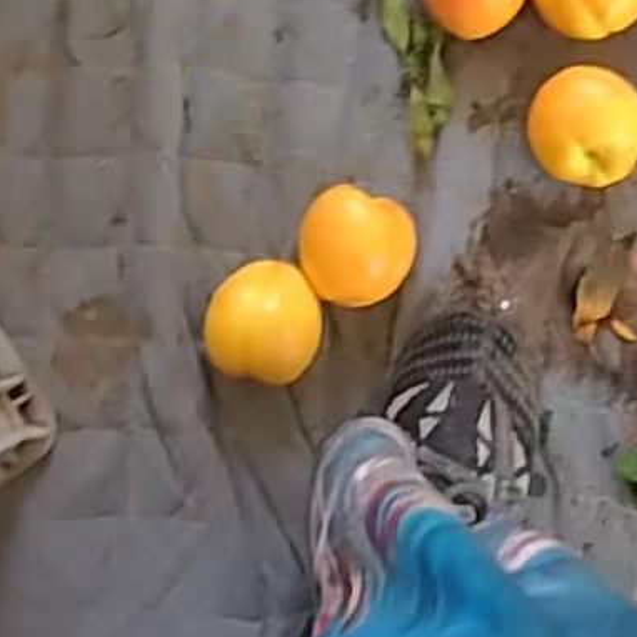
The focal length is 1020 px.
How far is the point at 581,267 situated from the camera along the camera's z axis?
0.60 meters

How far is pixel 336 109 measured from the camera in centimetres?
58.8

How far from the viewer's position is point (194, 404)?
1.910 feet

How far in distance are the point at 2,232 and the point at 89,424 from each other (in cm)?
12.1

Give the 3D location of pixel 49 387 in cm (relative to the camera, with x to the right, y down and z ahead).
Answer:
(-15.3, 3.9, 58.1)

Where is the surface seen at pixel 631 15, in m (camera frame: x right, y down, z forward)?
(0.175, -0.169, 0.558)

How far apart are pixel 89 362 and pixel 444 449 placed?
20.9 cm

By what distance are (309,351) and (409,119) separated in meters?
0.15

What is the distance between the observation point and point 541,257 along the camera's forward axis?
59.3 cm

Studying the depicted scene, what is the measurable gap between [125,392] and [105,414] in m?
0.02

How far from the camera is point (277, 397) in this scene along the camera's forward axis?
596 millimetres

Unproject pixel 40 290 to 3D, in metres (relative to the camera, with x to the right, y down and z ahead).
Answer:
(-0.160, -0.016, 0.587)

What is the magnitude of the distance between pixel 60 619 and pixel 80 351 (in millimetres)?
153

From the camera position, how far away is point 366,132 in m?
0.59

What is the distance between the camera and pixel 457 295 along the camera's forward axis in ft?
1.96

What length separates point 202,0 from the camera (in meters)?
0.58

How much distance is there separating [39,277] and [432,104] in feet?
0.82

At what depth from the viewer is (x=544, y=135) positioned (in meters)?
0.57
